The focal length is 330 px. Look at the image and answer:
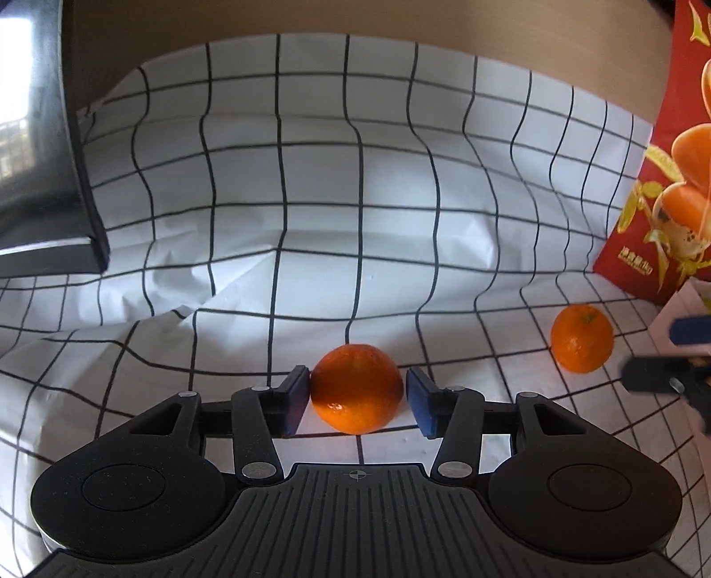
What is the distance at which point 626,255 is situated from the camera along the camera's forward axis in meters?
0.244

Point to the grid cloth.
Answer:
(310, 177)

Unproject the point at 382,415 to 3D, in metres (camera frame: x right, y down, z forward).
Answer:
(0.012, 0.053, 0.139)

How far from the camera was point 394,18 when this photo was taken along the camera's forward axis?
16.9 cm

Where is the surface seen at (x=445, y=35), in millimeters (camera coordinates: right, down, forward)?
(63, -183, 178)

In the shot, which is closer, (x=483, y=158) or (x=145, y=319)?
(x=145, y=319)

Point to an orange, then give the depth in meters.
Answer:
[356, 387], 0.136 meters

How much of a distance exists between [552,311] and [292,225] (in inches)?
8.23

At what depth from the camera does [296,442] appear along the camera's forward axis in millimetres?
158

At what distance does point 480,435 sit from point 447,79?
0.233 m

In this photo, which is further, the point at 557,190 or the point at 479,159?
the point at 557,190

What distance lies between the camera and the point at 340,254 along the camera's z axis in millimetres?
195

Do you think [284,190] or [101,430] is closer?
[101,430]

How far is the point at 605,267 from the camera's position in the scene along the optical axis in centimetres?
26.6

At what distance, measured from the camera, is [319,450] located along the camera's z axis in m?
0.157

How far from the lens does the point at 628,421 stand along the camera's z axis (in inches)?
6.47

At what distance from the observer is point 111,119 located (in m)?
0.159

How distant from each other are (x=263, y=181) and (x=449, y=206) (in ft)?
0.385

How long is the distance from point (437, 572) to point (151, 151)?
23.3cm
